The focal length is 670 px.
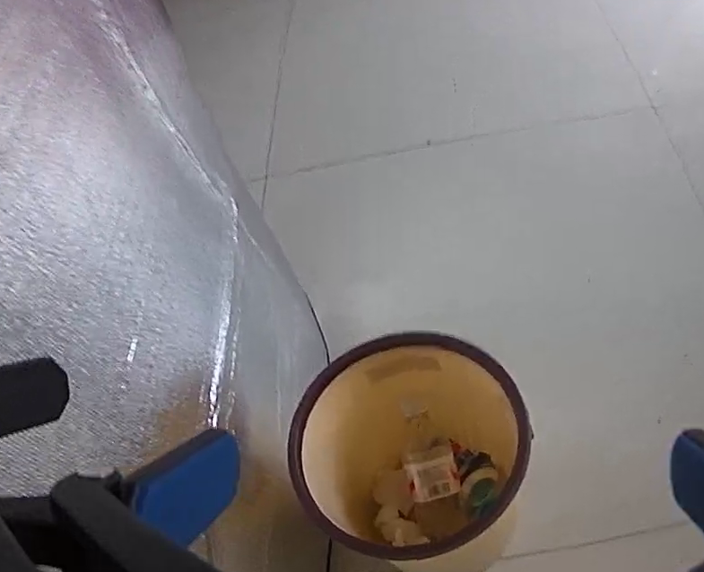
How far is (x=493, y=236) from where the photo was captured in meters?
1.12

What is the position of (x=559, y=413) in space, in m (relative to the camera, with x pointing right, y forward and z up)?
(0.291, 0.909, -0.184)

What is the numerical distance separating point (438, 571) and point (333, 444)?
0.19 metres

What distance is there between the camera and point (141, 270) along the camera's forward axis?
1.848ft

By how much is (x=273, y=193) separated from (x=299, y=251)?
0.585 feet

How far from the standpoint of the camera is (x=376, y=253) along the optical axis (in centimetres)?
117.1

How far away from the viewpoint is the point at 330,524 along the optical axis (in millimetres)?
636

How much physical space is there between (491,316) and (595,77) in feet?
2.05

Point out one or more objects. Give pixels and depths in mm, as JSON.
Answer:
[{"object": "round cream trash bin", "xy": [319, 455], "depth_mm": 750}, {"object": "plastic bottle", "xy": [430, 472], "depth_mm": 788}]

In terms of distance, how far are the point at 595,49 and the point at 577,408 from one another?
86.1 cm

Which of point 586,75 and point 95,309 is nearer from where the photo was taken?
point 95,309

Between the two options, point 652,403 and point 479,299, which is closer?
point 652,403

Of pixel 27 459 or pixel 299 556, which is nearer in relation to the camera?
pixel 27 459

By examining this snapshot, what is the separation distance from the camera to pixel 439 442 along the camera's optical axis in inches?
33.84

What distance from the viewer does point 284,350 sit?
0.86 m

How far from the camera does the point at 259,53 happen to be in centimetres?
166.6

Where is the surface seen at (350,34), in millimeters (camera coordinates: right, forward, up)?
(-18, 1611, 633)

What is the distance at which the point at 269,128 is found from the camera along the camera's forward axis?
1465mm
